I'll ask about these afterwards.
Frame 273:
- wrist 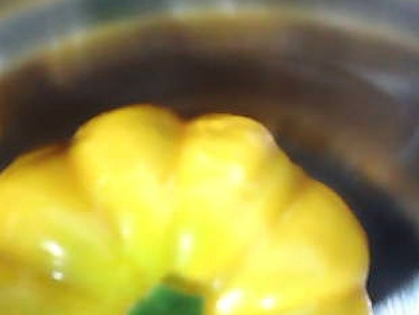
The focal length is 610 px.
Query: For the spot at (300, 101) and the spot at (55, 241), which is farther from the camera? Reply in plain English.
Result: My answer is the spot at (300, 101).
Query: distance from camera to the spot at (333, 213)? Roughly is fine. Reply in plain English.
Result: It's about 107 mm away.
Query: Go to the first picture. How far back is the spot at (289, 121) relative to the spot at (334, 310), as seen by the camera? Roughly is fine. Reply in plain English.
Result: My estimate is 38 mm.
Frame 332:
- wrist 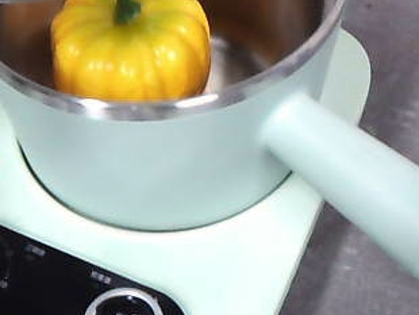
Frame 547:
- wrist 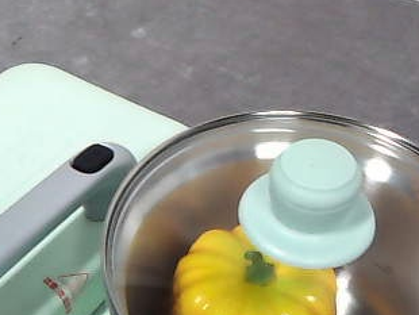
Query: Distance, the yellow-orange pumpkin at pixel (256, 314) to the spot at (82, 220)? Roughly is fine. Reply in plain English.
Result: 105 mm or so.
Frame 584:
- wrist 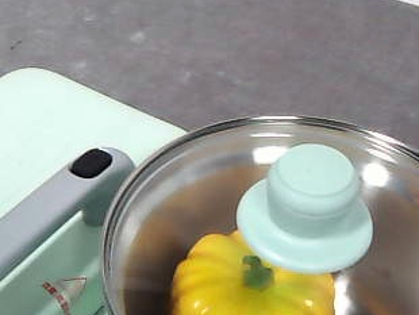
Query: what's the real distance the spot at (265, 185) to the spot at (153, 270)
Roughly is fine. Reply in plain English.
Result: approx 76 mm
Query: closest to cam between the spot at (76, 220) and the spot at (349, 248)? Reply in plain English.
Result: The closer one is the spot at (349, 248).
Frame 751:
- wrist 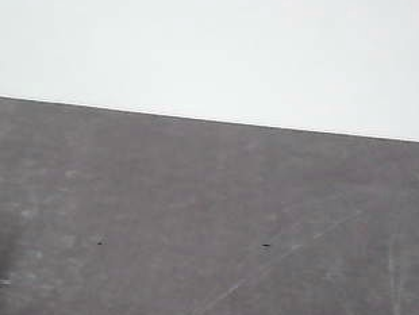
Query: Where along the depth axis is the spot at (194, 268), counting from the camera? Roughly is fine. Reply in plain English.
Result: About 425 mm from the camera.
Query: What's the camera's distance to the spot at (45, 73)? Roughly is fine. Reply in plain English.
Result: The camera is 724 mm from the spot at (45, 73).
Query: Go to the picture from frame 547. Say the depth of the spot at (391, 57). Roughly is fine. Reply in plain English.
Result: Around 595 mm.
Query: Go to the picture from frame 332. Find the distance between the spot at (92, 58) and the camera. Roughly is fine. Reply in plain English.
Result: 282 mm from the camera.
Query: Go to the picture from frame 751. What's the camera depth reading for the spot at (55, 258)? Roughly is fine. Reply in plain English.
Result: 414 mm.
